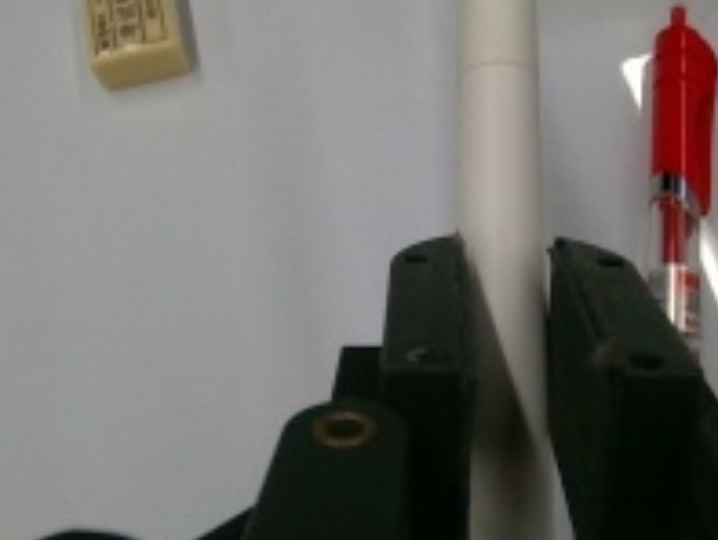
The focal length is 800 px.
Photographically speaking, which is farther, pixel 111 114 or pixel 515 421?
pixel 111 114

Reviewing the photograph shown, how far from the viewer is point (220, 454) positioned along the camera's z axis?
0.18 m

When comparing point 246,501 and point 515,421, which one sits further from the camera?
point 246,501

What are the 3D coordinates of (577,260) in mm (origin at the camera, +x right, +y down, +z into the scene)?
(25, -1, 90)

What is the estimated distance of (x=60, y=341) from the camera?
0.19 m

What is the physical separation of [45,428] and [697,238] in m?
0.15

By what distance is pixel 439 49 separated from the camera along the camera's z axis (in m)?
0.21

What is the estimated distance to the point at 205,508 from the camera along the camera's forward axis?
0.17m

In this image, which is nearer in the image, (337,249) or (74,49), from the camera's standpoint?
(337,249)

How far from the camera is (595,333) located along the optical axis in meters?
0.08

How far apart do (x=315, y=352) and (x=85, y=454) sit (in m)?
0.05

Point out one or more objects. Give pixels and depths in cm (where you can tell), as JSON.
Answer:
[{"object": "white pen", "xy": [497, 173]}, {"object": "red pen", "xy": [679, 151], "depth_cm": 18.1}]

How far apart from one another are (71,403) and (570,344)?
0.441 ft

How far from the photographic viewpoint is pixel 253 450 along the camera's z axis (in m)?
0.18

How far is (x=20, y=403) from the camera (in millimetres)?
184

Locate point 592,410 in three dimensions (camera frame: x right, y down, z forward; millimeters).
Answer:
(22, 13, 73)

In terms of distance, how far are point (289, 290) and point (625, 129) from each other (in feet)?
0.31

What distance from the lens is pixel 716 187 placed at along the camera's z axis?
0.19m
